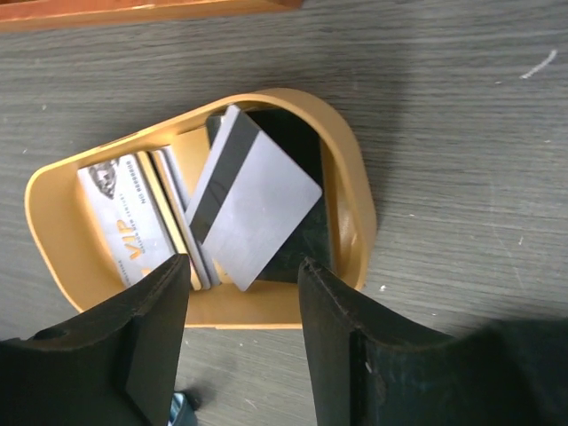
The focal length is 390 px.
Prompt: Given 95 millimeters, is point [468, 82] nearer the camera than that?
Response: no

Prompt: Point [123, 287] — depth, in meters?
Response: 0.247 meters

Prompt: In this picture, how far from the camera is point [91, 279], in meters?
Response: 0.233 meters

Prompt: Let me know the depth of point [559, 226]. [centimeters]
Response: 16.0 centimeters

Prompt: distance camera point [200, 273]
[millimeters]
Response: 216 millimeters

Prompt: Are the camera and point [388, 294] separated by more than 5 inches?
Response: yes

